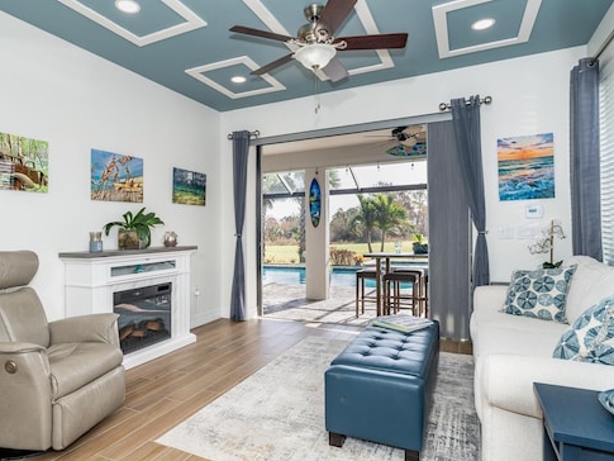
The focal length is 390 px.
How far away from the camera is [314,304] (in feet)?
22.6

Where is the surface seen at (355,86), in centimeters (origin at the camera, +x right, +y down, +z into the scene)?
(59, -181, 493)

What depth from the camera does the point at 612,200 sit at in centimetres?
351

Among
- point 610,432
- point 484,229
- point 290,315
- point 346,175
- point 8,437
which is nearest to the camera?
point 610,432

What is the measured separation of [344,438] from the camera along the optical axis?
2311 mm

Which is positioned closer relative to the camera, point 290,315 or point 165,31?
point 165,31

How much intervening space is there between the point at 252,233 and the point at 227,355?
2.18 m

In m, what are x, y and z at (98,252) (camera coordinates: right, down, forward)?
(-1.90, 0.20, 3.37)

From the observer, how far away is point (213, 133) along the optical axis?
560 cm

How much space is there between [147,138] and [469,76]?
3729 millimetres

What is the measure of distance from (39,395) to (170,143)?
11.1 ft

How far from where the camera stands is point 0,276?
2547mm

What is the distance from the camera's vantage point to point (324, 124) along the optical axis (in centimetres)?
516

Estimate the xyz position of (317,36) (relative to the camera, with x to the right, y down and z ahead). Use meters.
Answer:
(0.06, -1.35, 2.68)

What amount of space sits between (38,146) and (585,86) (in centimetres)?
478

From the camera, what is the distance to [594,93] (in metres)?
3.56

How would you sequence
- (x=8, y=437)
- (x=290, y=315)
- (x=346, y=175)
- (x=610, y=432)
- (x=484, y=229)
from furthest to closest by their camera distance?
(x=346, y=175), (x=290, y=315), (x=484, y=229), (x=8, y=437), (x=610, y=432)

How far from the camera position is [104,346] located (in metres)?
2.56

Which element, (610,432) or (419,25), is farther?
(419,25)

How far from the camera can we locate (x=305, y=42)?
271 cm

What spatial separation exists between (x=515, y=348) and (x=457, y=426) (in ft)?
2.00

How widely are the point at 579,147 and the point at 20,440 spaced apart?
4733mm

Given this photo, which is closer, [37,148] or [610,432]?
[610,432]
